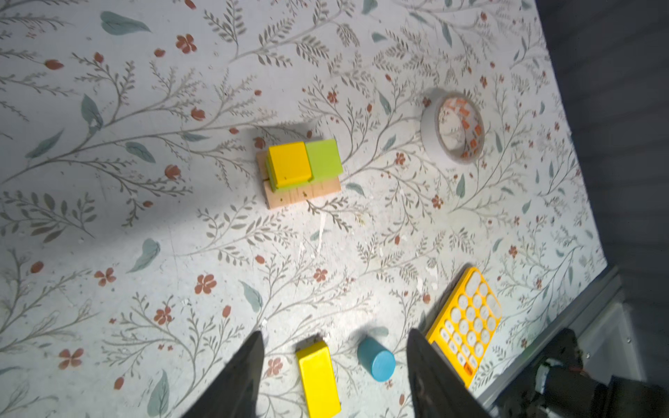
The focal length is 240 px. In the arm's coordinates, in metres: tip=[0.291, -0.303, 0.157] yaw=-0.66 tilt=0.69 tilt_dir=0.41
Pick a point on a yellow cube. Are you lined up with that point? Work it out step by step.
Yellow cube: at (289, 167)
Going straight down, the gripper lands at: (276, 285)
Error right in the image ≈ -0.001 m
Error up in the image ≈ 0.096 m
Image right, in the arm's axes = (cos(yaw), sin(yaw)) = (cos(-0.66), sin(-0.66)) = (0.790, -0.613)
Image up, in the arm's axes = (-sin(yaw), cos(yaw)) = (0.613, 0.790)
Move = error right * image right + error up * image up = -0.001 * (0.790, -0.613) + 0.096 * (0.613, 0.790) = (0.058, 0.076) m
Target = tip + move = (0.291, -0.303) + (0.058, 0.076) = (0.349, -0.227) m
Distance to move = sqrt(0.058^2 + 0.076^2) = 0.096 m
Lined up (within 0.02 m)? 0.096 >= 0.02, so no
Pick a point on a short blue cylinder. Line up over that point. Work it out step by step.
Short blue cylinder: at (375, 357)
Going straight down, the gripper lands at: (276, 285)
Error right in the image ≈ 0.092 m
Error up in the image ≈ -0.066 m
Image right, in the arm's axes = (cos(yaw), sin(yaw)) = (cos(-0.66), sin(-0.66)) = (0.790, -0.613)
Image up, in the arm's axes = (-sin(yaw), cos(yaw)) = (0.613, 0.790)
Move = error right * image right + error up * image up = 0.092 * (0.790, -0.613) + (-0.066) * (0.613, 0.790) = (0.032, -0.109) m
Target = tip + move = (0.291, -0.303) + (0.032, -0.109) = (0.323, -0.412) m
Distance to move = sqrt(0.032^2 + (-0.109)^2) = 0.114 m
Lined up before moving (within 0.02 m)? 0.114 >= 0.02, so no
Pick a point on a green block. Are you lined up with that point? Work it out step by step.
Green block: at (321, 150)
Going straight down, the gripper lands at: (276, 285)
Error right in the image ≈ 0.027 m
Error up in the image ≈ 0.113 m
Image right, in the arm's axes = (cos(yaw), sin(yaw)) = (cos(-0.66), sin(-0.66)) = (0.790, -0.613)
Image up, in the arm's axes = (-sin(yaw), cos(yaw)) = (0.613, 0.790)
Move = error right * image right + error up * image up = 0.027 * (0.790, -0.613) + 0.113 * (0.613, 0.790) = (0.091, 0.073) m
Target = tip + move = (0.291, -0.303) + (0.091, 0.073) = (0.382, -0.230) m
Distance to move = sqrt(0.091^2 + 0.073^2) = 0.117 m
Lined up (within 0.02 m)? 0.117 >= 0.02, so no
